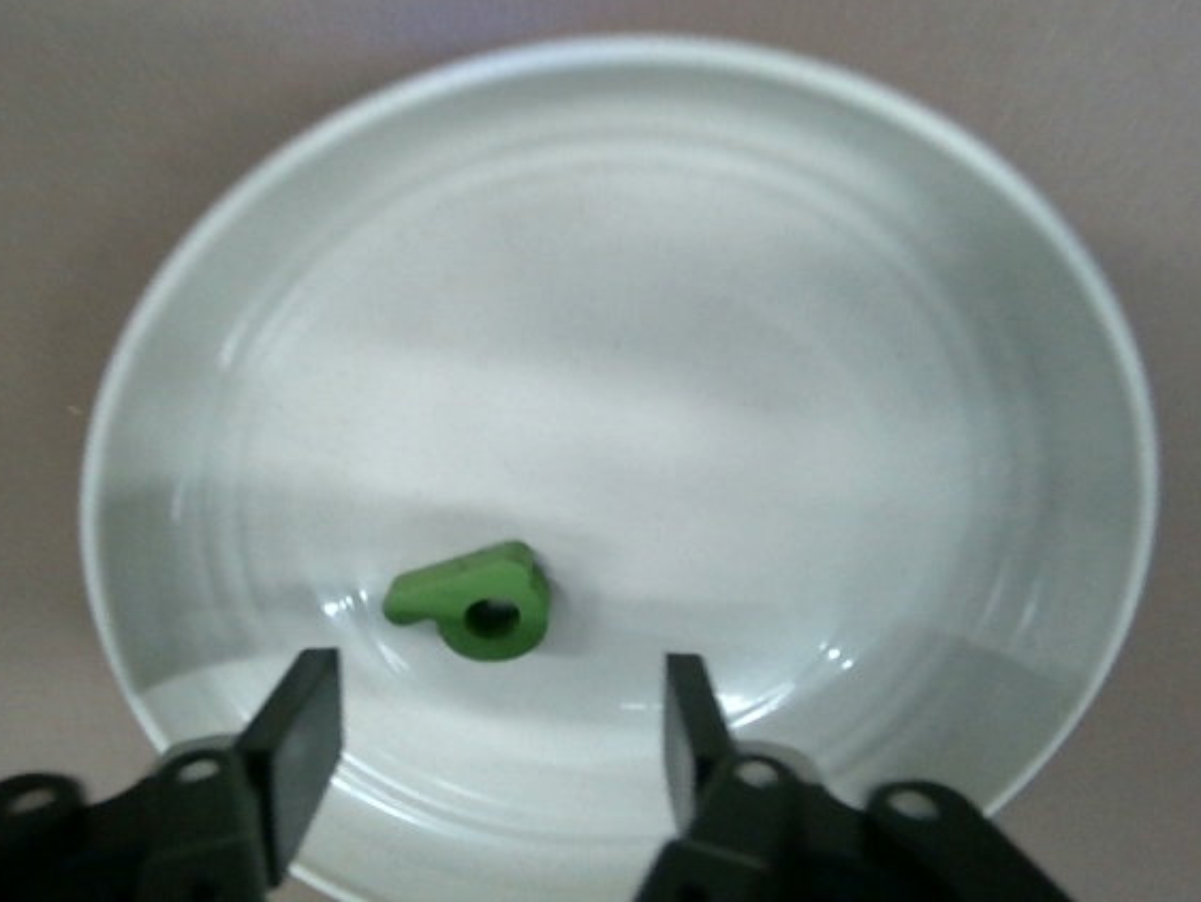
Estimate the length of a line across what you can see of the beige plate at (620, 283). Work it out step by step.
Actual size ≈ 18.8 cm
Edges: (88, 591), (1131, 339)
Apparent size = √((1131 − 88)² + (591 − 339)²) = 1073 px
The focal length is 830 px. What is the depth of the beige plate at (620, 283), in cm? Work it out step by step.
Distance = focal length × actual size ÷ apparent size = 830 × 18.8 ÷ 1073 = 14.5 cm
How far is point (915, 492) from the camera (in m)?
0.172
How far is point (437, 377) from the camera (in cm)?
16.1
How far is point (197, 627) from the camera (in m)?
0.171
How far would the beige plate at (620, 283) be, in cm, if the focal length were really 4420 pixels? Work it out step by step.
Distance = focal length × actual size ÷ apparent size = 4420 × 18.8 ÷ 1073 = 77.4 cm
